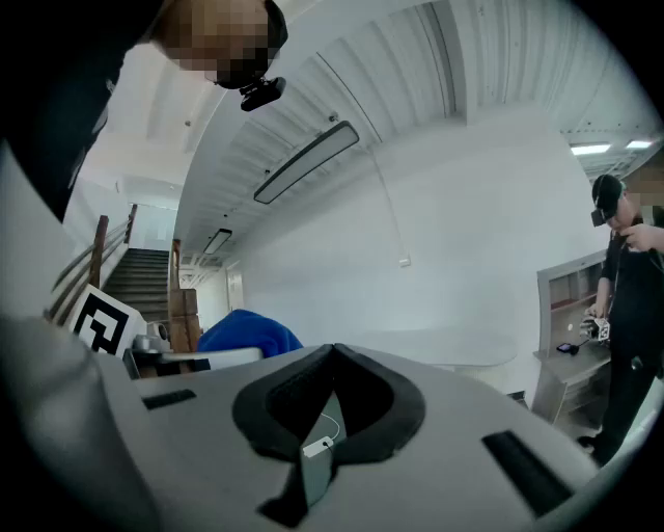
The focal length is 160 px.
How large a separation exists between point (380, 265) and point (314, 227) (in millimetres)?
927

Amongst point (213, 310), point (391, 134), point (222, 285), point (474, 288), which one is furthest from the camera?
point (213, 310)

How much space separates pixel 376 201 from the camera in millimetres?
1402

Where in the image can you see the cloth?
[244, 330]

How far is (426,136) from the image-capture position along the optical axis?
108.6 centimetres

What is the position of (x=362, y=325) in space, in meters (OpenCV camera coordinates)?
(0.284, 0.566, 1.432)

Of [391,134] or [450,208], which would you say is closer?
[450,208]

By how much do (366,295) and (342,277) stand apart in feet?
1.007

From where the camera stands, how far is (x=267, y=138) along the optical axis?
117.8 cm

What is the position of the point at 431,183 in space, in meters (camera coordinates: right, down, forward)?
(0.823, -0.695, 1.102)

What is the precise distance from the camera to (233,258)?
3396 mm

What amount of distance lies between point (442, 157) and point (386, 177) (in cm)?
53.9

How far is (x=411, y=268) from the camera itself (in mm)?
1201

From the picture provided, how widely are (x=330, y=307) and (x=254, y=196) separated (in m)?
1.418

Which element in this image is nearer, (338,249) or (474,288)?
(474,288)

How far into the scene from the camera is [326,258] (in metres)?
1.722

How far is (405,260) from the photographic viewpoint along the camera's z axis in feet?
4.046

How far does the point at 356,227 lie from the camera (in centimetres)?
151.6
